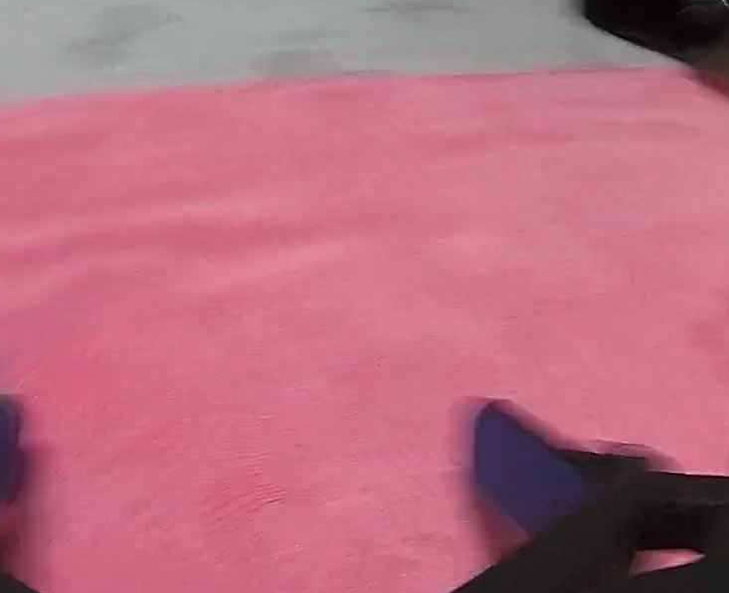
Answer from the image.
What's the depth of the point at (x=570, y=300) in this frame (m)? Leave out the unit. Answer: 0.213
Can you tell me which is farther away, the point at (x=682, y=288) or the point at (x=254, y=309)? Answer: point at (x=682, y=288)
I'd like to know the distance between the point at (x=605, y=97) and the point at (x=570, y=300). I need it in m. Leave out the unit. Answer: 0.143
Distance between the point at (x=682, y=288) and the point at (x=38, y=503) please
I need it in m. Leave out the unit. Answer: 0.193
